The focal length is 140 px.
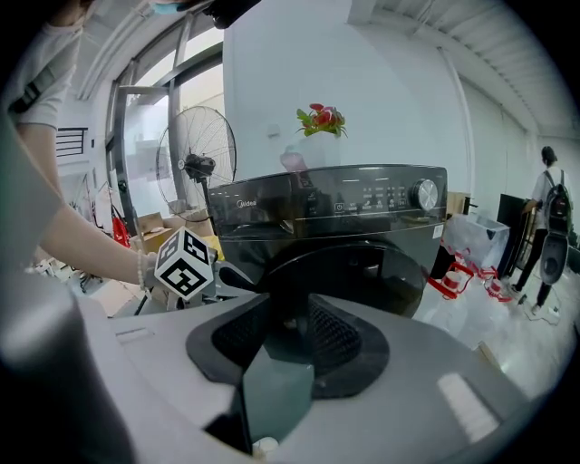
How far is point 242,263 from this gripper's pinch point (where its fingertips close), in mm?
263

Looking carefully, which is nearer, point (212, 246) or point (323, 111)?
point (323, 111)

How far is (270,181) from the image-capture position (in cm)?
25.8

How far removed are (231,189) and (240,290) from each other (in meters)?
0.212

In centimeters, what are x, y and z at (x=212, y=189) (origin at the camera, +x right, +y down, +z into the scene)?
(-17.9, -8.9, 29.2)

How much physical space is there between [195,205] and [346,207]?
5.372ft

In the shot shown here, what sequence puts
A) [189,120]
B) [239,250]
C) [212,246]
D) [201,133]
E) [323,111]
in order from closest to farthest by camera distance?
[323,111]
[239,250]
[212,246]
[201,133]
[189,120]

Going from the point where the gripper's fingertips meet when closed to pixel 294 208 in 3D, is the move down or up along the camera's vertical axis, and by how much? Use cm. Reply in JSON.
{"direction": "up", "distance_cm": 9.0}

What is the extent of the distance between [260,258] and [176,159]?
1889 millimetres

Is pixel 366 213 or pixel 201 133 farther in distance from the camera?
pixel 201 133

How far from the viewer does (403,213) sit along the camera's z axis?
0.772 ft

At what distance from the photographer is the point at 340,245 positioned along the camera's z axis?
26.7cm

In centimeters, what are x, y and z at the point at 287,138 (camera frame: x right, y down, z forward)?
(-0.8, -64.3, 87.8)

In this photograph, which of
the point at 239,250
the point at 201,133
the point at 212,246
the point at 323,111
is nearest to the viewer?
the point at 323,111

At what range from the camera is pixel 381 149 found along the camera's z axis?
0.797 metres

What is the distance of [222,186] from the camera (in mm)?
283

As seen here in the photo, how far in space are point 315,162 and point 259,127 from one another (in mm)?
904

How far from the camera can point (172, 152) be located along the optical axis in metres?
1.278

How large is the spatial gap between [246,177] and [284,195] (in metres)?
0.887

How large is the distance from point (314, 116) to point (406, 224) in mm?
301

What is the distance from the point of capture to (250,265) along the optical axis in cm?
33.7

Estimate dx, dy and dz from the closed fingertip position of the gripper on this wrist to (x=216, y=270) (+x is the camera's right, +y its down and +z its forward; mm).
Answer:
(-136, 31, 138)

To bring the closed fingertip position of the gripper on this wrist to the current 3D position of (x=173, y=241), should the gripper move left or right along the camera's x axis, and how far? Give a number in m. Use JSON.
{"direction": "left", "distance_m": 0.167}

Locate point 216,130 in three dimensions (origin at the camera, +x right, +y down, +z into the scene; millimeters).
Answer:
(-573, -773, 869)

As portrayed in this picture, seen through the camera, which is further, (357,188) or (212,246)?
(212,246)

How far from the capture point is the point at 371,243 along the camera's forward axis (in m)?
0.257

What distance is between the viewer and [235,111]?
0.833 meters
